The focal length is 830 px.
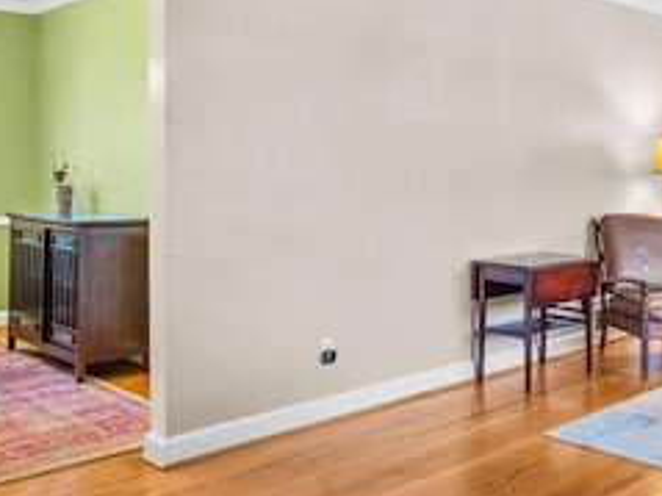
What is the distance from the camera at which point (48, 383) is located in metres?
5.21

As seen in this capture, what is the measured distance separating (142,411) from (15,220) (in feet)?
6.88

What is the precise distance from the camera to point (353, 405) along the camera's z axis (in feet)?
14.4

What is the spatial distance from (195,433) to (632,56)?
13.9 feet

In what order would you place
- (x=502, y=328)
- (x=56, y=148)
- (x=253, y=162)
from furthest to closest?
(x=56, y=148)
(x=502, y=328)
(x=253, y=162)

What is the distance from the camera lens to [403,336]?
4.63m

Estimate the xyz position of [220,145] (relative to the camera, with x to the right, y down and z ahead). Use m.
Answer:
(-0.47, -0.47, 3.87)

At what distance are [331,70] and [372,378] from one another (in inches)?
64.1

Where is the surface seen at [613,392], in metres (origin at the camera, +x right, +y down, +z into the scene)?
(1.59, 0.80, 4.52)

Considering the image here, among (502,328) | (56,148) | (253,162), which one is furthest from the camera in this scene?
(56,148)

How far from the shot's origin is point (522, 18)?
514 centimetres

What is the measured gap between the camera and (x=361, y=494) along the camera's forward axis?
131 inches

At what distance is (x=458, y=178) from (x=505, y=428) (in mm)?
1532

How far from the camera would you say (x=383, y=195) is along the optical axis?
4501mm

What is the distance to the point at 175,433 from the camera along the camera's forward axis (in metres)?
3.79

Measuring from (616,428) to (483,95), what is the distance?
6.98 feet

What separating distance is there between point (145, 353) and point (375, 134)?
2.14 m

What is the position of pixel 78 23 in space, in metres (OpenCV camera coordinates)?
(-1.83, -1.70, 6.53)

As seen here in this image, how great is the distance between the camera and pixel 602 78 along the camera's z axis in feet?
18.8

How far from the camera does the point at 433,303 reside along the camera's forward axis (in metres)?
4.78

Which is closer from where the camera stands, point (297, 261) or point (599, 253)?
point (297, 261)

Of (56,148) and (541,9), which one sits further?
(56,148)
